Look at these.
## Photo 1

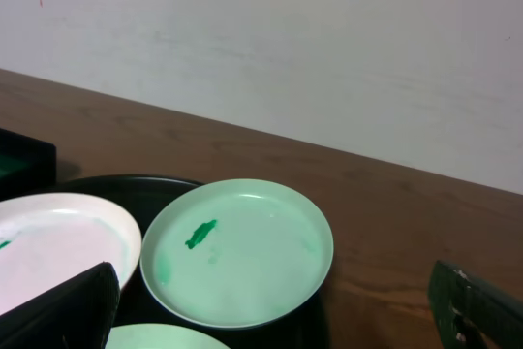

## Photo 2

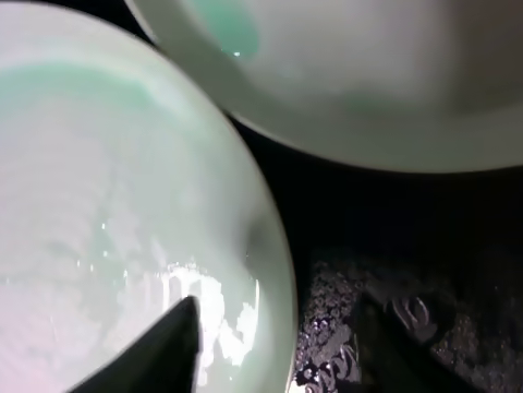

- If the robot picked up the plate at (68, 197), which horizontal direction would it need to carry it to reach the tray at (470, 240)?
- Right
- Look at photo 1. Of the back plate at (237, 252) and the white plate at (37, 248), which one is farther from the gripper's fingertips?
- The white plate
